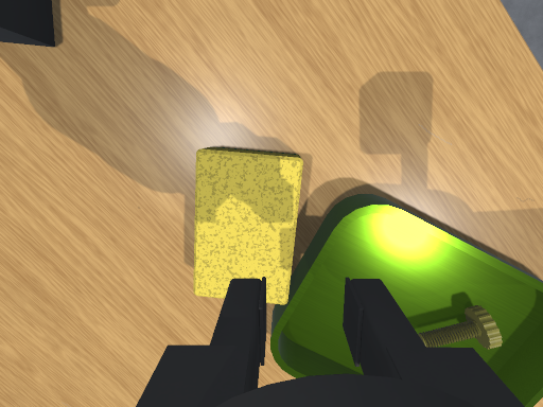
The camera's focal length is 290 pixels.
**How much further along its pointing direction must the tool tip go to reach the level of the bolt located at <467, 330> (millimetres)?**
76 millimetres

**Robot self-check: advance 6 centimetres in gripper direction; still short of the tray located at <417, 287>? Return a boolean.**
true

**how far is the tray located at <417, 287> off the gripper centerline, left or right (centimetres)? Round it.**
10 centimetres to the right

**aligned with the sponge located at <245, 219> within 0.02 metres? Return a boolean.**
false

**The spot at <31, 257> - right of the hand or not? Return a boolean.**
false

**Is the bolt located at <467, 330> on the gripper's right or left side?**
right

